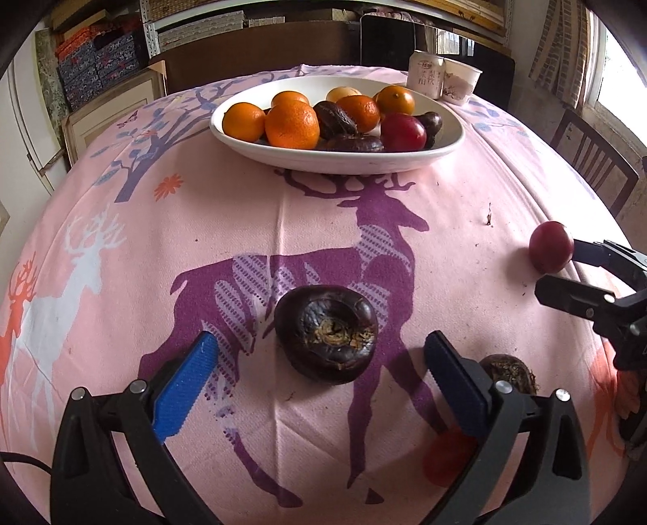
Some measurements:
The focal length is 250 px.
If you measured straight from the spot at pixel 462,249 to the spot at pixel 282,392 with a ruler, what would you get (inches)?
5.4 in
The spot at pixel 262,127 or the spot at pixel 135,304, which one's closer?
The spot at pixel 135,304
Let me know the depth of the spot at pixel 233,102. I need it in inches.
9.0 in
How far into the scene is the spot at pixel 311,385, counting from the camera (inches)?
4.0 in
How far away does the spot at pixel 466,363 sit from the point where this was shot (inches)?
3.1 in
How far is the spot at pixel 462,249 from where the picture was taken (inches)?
5.7 in
